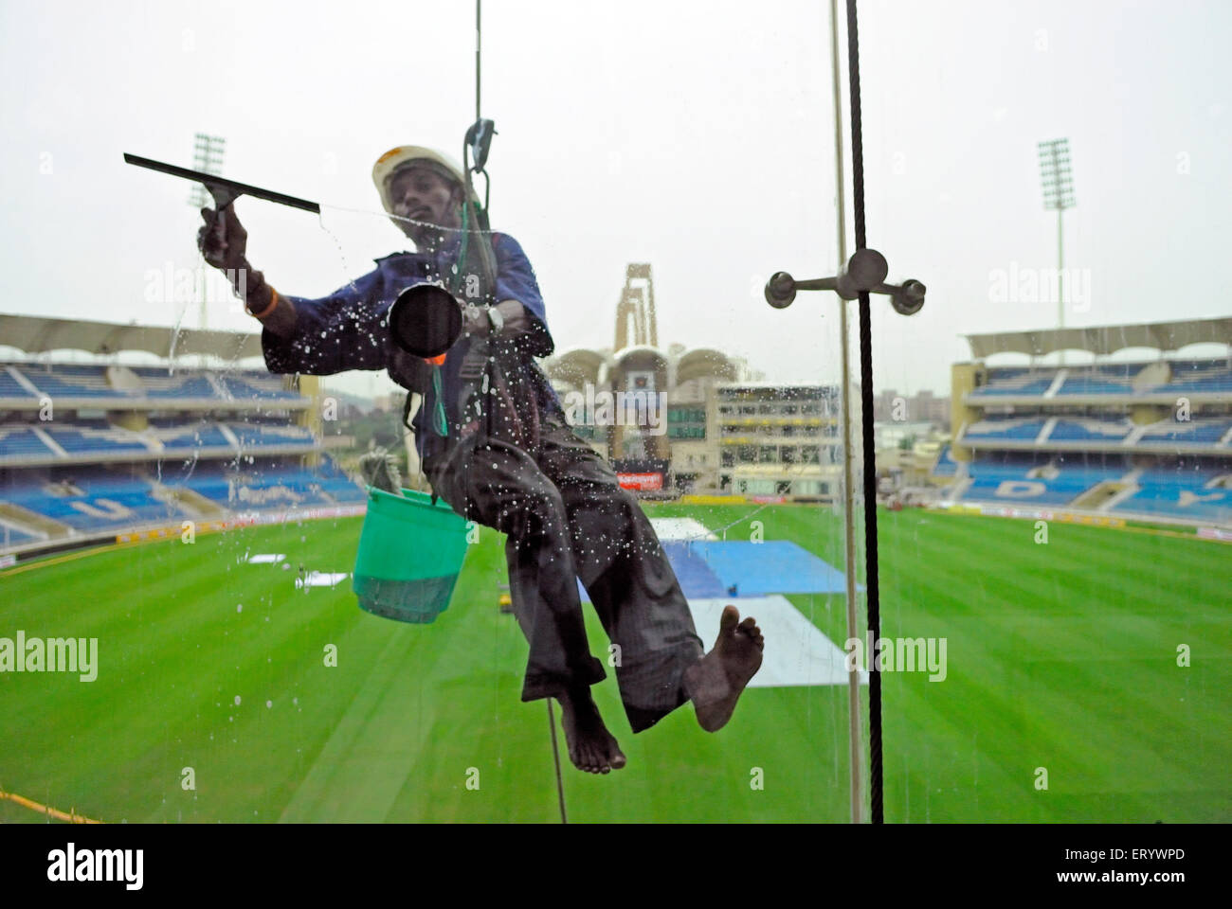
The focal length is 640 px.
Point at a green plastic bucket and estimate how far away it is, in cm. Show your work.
Location: (407, 556)
Endpoints: (399, 621), (415, 491)
Size in the image = √((415 - 399)² + (621 - 491)²) = 131 px
Actual size ≈ 31.9 cm
Distance from the camera = focal length · actual size / size in the image = 640 · 31.9 / 131 = 155.8 cm
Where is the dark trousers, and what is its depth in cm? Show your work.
Location: (571, 547)
Endpoints: (473, 436), (673, 707)
Size in the image = √((673 - 473)² + (707 - 436)²) = 337 px
Actual size ≈ 79.9 cm
Distance from the camera = focal length · actual size / size in the image = 640 · 79.9 / 337 = 151.7 cm
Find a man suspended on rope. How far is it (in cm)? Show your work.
Location: (514, 462)
Endpoints: (228, 205), (706, 728)
Size in the image = √((706 - 228)² + (728 - 205)²) = 709 px
Actual size ≈ 167.0 cm
Distance from the camera = focal length · actual size / size in the image = 640 · 167.0 / 709 = 150.7 cm
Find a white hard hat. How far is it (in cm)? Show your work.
Location: (406, 159)
Endpoints: (372, 171), (457, 165)
Size in the image = √((457 - 372)² + (171 - 165)²) = 85 px
Actual size ≈ 20.2 cm
Distance from the camera = focal length · actual size / size in the image = 640 · 20.2 / 85 = 152.1 cm
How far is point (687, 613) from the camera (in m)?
1.530
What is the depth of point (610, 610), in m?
1.537
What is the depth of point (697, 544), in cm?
156.2
